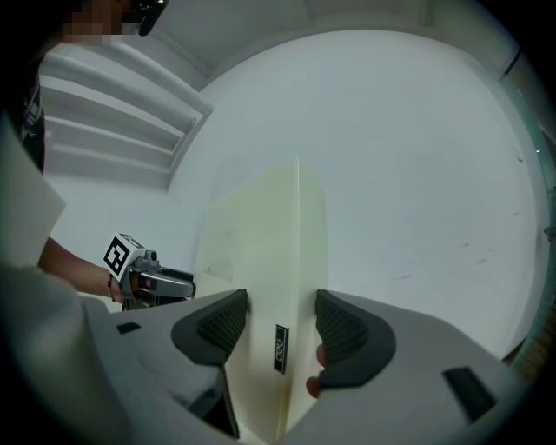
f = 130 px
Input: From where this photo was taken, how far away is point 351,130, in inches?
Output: I'd estimate 14.1 inches.
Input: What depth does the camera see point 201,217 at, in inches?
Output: The camera is 23.5 inches from point 201,217.
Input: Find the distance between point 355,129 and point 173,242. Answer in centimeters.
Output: Somewhere around 111.4 centimeters.
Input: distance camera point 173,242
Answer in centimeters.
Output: Depth: 71.9 centimeters.
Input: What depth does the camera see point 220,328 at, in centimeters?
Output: Somewhere near 6.4 centimeters.
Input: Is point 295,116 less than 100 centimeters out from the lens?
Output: yes
